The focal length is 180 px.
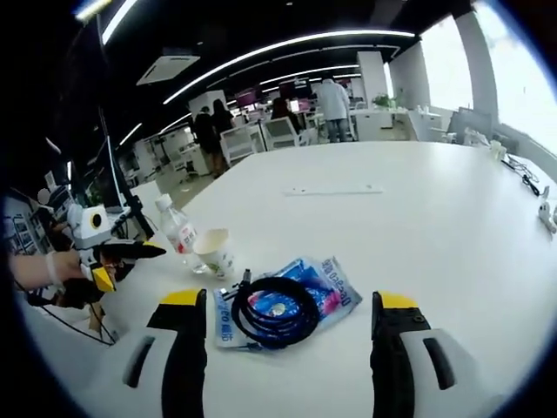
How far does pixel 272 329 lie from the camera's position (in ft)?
0.636

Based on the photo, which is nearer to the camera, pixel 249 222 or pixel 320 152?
pixel 249 222

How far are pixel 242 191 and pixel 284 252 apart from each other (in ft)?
1.283

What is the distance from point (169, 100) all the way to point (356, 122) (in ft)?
16.757

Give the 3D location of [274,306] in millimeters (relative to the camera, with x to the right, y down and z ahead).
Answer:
(-19, 138, 241)

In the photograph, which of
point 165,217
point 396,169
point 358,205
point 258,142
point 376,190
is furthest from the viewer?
point 258,142

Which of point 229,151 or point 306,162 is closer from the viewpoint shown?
point 306,162

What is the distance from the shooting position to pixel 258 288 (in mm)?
248

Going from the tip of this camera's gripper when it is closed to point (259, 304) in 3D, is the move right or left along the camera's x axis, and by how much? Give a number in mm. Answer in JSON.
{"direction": "left", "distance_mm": 51}

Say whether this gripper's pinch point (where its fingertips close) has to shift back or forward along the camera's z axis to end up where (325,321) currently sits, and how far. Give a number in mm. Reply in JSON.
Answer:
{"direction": "forward", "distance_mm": 82}

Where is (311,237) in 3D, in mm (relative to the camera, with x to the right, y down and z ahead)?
(50, 53, 380)

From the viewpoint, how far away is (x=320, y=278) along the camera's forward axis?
0.243 meters

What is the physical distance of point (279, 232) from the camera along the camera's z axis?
419 millimetres

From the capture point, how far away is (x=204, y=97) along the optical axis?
444.5 cm

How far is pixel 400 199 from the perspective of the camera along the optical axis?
0.410m

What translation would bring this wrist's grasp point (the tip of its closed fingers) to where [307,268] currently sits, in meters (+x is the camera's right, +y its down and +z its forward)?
(0.018, 0.027, 0.129)

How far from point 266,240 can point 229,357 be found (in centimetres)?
25.8

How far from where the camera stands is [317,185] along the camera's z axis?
572mm

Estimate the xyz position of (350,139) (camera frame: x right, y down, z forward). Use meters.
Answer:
(1.001, -1.147, 2.657)

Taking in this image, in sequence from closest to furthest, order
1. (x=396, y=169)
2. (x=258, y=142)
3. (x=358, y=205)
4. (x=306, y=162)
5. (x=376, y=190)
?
(x=358, y=205)
(x=376, y=190)
(x=396, y=169)
(x=306, y=162)
(x=258, y=142)

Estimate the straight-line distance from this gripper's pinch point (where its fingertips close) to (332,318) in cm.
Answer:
13.2

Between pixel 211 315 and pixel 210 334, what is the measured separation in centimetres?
3.8

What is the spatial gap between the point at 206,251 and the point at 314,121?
323.4 centimetres

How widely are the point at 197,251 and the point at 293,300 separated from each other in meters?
0.184

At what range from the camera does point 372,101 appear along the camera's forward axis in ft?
8.953

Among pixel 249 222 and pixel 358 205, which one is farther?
pixel 249 222

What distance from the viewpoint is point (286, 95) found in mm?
2919
